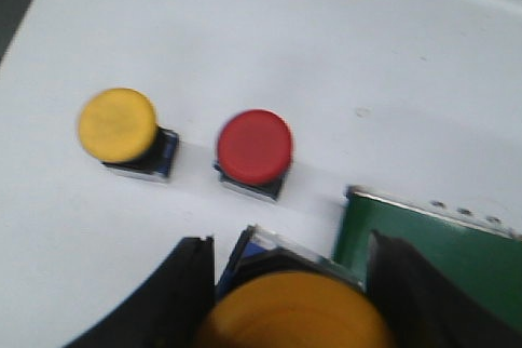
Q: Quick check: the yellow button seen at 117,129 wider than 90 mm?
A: no
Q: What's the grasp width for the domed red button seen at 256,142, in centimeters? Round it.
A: roughly 4 cm
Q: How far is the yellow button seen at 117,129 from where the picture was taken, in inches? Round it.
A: roughly 10 in
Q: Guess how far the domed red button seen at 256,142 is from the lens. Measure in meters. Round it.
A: roughly 0.26 m
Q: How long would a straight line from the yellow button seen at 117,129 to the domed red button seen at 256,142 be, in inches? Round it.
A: roughly 3 in
